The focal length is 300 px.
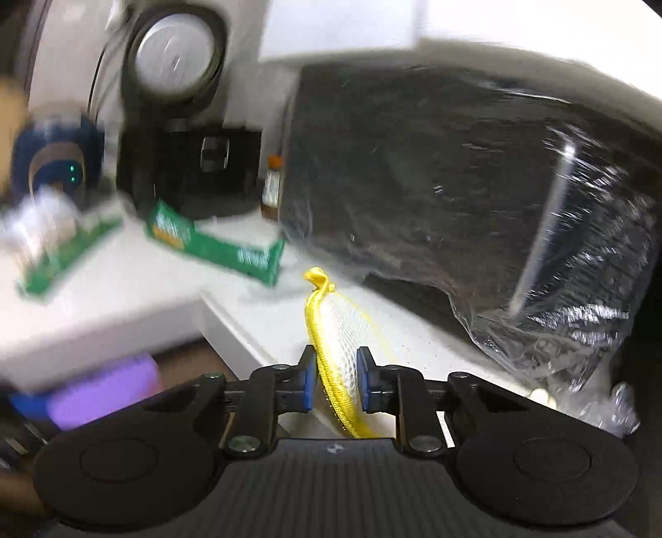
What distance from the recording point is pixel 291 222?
1.364 feet

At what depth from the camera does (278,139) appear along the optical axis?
0.604 m

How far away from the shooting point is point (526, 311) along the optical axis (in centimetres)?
21.1

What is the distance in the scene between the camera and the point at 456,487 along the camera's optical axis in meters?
0.044

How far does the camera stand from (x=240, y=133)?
0.448m

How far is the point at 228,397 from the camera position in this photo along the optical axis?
0.085m

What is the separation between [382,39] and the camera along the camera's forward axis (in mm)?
220

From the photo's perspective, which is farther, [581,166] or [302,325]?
[302,325]

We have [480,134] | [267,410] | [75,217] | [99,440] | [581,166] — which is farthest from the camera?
[75,217]

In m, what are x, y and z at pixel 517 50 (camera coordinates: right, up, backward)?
(0.125, 0.157, -0.139)

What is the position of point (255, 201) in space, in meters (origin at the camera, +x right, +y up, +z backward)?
(-0.151, 0.148, -0.559)

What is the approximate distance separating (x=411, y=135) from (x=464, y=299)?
0.151 metres

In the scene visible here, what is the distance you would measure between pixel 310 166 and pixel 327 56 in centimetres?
14.1

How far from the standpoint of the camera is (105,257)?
33.6cm

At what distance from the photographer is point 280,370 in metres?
0.099

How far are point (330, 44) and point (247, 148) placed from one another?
258 millimetres

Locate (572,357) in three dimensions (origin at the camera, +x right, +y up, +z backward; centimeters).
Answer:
(20.0, -6.6, -19.8)

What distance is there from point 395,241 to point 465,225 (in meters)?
0.080

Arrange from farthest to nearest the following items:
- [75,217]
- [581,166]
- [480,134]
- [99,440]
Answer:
1. [75,217]
2. [480,134]
3. [581,166]
4. [99,440]

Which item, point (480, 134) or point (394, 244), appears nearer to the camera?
point (480, 134)

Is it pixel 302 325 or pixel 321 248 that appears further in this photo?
pixel 321 248

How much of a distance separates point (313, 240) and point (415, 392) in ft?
1.071

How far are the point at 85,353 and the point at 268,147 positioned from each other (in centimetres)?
54.9
